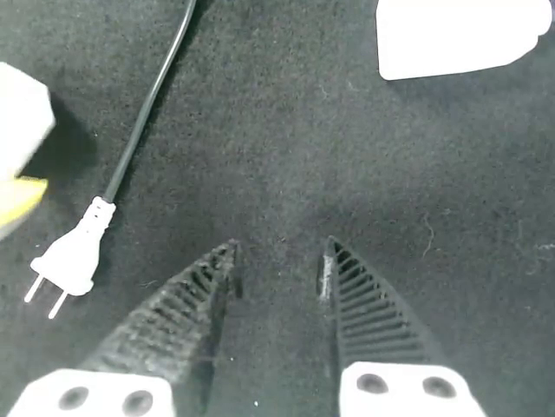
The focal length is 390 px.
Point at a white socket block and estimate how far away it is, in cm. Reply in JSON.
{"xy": [451, 36], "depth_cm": 14.1}
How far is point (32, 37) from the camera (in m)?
0.165
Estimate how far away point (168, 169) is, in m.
0.162
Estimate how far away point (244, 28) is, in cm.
15.5
